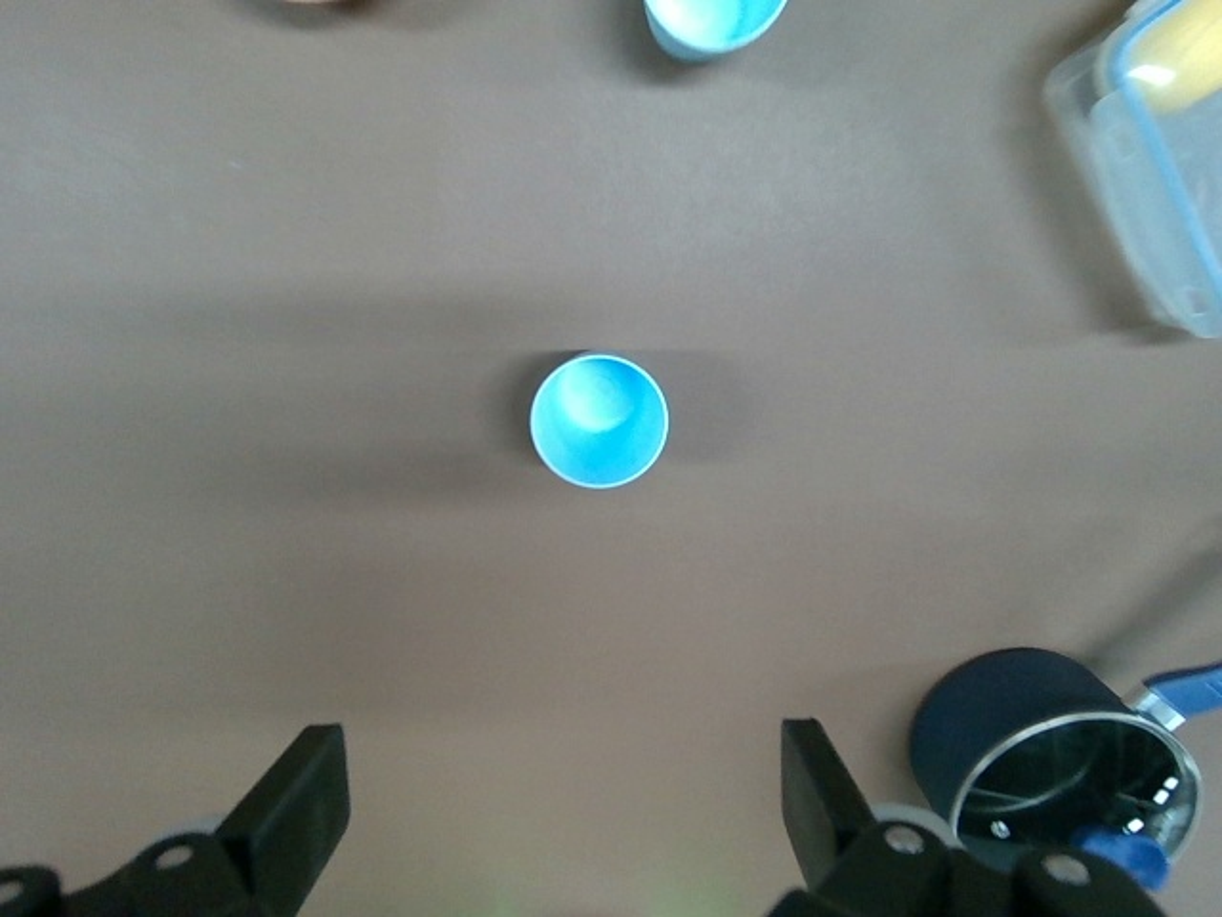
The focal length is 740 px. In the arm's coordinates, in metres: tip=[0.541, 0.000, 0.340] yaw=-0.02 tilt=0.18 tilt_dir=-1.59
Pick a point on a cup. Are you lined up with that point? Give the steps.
Cup: at (600, 419)
Where the gripper would land: (592, 406)
Gap right in the picture ≈ 0.005 m
Gap up in the picture ≈ -0.009 m
Picture right, in the arm's axes = (cos(yaw), sin(yaw)) = (cos(-0.02), sin(-0.02)) = (1.000, -0.020)
Picture up, in the arm's axes = (-sin(yaw), cos(yaw)) = (0.020, 1.000)
Move = gap right * picture right + gap up * picture up = 0.005 * (1.000, -0.020) + (-0.009) * (0.020, 1.000) = (0.005, -0.009) m
Goal = tip + move = (0.541, 0.000) + (0.005, -0.009) = (0.546, -0.009) m
Length of the move = sqrt(0.005^2 + (-0.009)^2) = 0.010 m
Lined up (within 0.02 m)? 0.010 < 0.02, so yes
